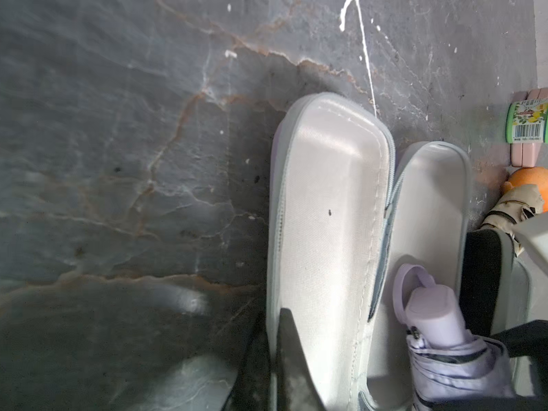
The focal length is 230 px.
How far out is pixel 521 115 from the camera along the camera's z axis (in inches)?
13.78

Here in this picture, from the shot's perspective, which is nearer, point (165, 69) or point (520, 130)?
point (165, 69)

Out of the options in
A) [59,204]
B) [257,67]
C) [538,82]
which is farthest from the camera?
[538,82]

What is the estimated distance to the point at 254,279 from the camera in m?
0.104

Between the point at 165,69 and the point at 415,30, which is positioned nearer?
the point at 165,69

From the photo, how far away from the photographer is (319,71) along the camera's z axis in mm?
108

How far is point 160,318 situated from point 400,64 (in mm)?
190

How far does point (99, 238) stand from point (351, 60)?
0.135 meters

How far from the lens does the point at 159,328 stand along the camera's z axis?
0.082 meters

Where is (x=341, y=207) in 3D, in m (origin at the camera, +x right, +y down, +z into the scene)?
(0.035, 0.001, 0.120)

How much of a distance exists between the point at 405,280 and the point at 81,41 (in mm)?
189

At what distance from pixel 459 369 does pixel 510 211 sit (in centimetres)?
31.8

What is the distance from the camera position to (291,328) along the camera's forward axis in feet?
0.251

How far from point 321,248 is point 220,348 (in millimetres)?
62

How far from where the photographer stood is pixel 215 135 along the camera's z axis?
0.083 m

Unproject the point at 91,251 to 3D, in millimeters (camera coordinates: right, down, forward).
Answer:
(-53, 12, 67)

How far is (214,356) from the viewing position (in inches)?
3.83

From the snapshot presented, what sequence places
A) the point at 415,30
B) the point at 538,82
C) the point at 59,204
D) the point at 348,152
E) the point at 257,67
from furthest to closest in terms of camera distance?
the point at 538,82 > the point at 415,30 > the point at 348,152 > the point at 257,67 > the point at 59,204

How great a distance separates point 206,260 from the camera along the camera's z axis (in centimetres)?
8.8

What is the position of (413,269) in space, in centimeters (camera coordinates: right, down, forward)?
(9.3, 3.9, 15.5)

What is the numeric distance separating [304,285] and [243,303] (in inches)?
1.24

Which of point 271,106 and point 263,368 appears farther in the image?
point 271,106

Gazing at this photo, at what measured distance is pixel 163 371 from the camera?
8.5 centimetres
